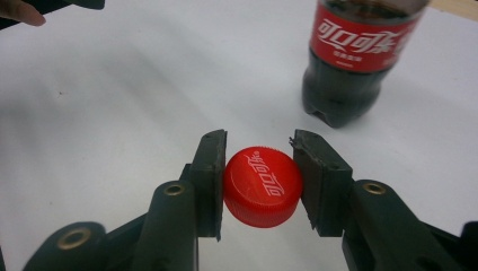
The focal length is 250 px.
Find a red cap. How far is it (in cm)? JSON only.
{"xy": [262, 185], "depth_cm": 7.3}
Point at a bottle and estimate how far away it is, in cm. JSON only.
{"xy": [355, 55], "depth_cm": 15.2}
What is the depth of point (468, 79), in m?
0.235
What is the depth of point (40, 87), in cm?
27.6
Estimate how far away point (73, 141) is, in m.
0.227
